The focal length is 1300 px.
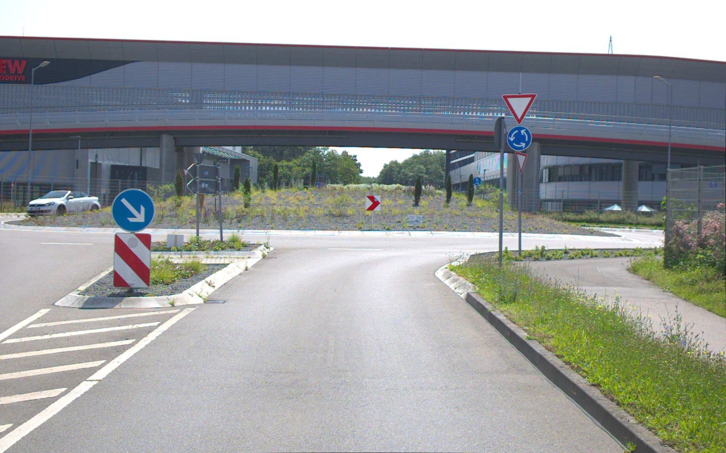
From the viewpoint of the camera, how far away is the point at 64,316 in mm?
15918

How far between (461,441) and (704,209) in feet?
58.3

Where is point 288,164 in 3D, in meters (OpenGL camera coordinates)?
(-3.45, 2.71, -61.80)

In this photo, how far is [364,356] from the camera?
12294 mm

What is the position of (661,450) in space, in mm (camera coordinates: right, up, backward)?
(1715, -1299, -7396)

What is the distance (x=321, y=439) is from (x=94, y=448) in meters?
1.36

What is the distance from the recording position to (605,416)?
887 cm

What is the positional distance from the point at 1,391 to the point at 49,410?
3.26 feet

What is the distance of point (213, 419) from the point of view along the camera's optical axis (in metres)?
8.75

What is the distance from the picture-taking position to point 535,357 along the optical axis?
40.2 feet

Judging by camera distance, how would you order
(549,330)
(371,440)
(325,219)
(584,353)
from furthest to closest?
1. (325,219)
2. (549,330)
3. (584,353)
4. (371,440)

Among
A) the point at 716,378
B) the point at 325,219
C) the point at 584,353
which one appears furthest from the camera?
the point at 325,219

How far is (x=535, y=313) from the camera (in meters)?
14.6

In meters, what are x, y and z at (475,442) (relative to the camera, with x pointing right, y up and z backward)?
(0.71, -1.35, -7.95)

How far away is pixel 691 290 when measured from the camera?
70.2 feet

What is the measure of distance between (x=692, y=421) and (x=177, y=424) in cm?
329

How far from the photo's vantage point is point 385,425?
8579 mm

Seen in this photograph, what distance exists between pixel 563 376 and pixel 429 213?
34425mm

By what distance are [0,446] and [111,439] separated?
651 millimetres

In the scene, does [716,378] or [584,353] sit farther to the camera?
[584,353]

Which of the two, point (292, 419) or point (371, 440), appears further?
point (292, 419)

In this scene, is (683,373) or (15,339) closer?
(683,373)

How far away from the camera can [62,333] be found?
1386 cm
